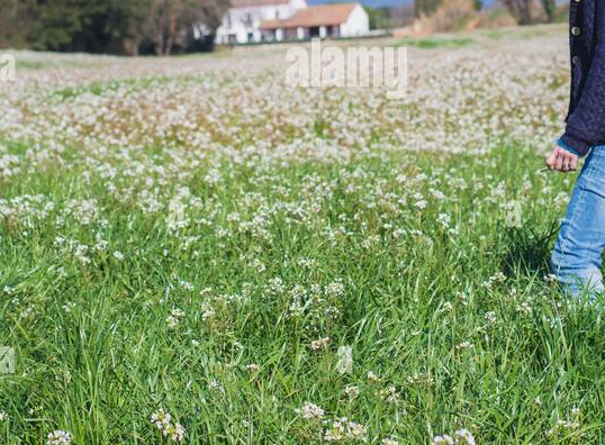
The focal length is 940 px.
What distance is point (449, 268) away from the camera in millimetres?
6335

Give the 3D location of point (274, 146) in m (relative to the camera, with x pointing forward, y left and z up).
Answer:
(11.89, 0.34, 0.97)

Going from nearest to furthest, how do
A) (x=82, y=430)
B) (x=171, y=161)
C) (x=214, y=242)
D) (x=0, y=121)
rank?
(x=82, y=430) < (x=214, y=242) < (x=171, y=161) < (x=0, y=121)

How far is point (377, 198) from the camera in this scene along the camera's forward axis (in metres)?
8.20

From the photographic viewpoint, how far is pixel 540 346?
5287 mm

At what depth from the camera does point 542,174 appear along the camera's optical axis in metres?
9.82

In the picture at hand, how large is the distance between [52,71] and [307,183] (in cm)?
2360

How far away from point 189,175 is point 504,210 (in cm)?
335

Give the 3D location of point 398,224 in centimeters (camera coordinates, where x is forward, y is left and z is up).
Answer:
(757, -78, -1)

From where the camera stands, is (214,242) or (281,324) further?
(214,242)

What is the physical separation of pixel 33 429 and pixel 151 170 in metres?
5.49

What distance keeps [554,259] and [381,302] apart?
44.9 inches

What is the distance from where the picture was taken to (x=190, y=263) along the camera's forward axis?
259 inches

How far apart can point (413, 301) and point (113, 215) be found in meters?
3.14

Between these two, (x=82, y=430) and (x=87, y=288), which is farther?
(x=87, y=288)

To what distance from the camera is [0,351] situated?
5212 mm

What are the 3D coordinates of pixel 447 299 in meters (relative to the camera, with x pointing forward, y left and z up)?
(5.89, -0.90, -0.47)

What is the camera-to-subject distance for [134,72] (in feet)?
93.1

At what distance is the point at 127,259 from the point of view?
6.75 m

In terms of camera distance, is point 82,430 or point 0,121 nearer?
point 82,430

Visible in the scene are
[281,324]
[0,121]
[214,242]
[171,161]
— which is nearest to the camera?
[281,324]

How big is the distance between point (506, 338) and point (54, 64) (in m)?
39.2

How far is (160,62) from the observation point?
42.4 meters
